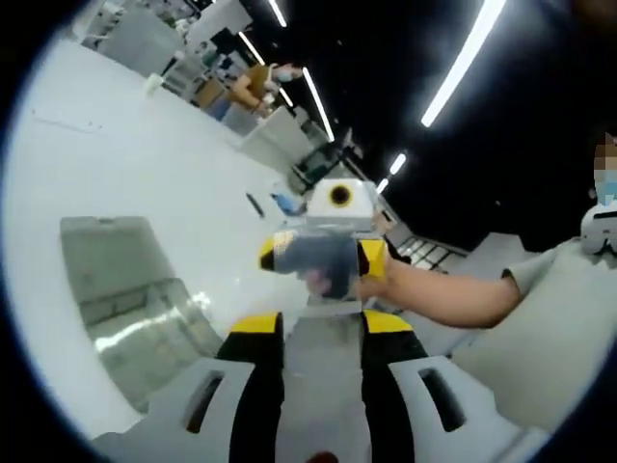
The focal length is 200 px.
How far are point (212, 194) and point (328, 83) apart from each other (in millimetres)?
4768

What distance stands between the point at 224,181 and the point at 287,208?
0.466m

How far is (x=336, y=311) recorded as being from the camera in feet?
0.383

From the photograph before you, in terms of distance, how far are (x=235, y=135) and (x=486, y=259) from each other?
4.090 metres

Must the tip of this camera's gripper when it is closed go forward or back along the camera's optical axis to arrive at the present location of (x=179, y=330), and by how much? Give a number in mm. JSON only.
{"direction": "forward", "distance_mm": 63}

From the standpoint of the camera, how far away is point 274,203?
1023 millimetres

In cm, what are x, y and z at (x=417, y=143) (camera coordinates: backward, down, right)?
(-353.0, -163.5, 203.1)

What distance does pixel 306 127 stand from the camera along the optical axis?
18.479ft

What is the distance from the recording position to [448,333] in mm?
2114

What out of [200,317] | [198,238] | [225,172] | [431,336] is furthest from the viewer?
[431,336]

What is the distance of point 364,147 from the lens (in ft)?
17.443

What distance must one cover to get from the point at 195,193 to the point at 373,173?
19.823ft

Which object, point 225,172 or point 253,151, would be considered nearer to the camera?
point 225,172

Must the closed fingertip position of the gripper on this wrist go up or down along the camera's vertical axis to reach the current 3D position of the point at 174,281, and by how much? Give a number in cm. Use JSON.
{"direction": "down", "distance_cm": 2.6}

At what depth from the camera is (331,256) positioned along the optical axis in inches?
4.51

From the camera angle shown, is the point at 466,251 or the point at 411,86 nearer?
the point at 411,86

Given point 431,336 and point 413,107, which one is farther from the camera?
point 413,107

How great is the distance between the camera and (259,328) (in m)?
0.085

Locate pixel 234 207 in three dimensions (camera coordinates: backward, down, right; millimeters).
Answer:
(-616, -54, -261)

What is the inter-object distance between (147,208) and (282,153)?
51.43 inches

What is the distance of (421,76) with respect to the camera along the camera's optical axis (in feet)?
7.018

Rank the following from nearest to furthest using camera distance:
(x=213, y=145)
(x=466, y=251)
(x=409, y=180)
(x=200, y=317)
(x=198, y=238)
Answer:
(x=200, y=317) → (x=198, y=238) → (x=213, y=145) → (x=466, y=251) → (x=409, y=180)

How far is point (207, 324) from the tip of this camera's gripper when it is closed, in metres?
0.189

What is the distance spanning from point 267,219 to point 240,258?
1.116 ft

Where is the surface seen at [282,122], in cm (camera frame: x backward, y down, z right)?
(-113.4, -62.8, -20.6)

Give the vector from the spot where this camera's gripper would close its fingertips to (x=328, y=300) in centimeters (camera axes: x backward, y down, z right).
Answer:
(0.8, -0.6, 0.9)

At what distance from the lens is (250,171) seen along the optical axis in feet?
3.415
